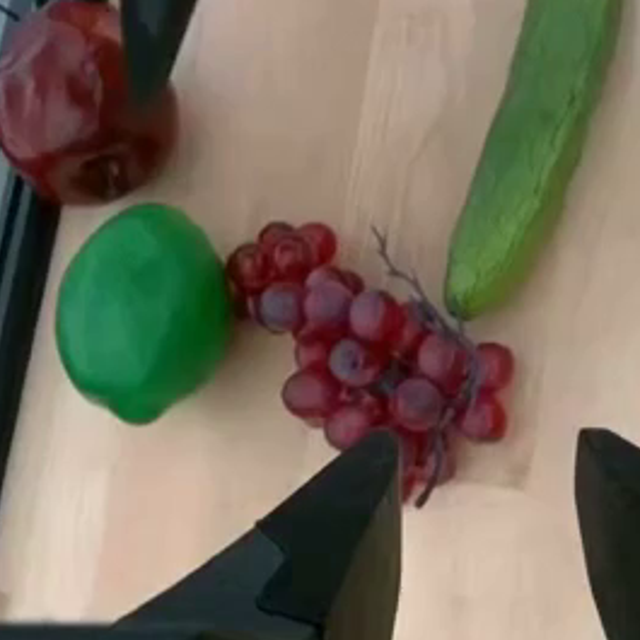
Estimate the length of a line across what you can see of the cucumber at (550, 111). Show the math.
Actual span ≈ 3.2 cm
Edge pixels: (502, 96), (588, 123)
Apparent span = sqrt((588 - 502)^2 + (123 - 96)^2) = 90 px
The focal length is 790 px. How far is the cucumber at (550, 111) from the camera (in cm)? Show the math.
Distance = focal length * actual span / apparent span = 790 * 3.2 / 90 = 28.1 cm
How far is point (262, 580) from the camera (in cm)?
6.5
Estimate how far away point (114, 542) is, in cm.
34.5
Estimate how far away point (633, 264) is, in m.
0.287
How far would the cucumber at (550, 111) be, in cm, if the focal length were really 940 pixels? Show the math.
Distance = focal length * actual span / apparent span = 940 * 3.2 / 90 = 33.4 cm
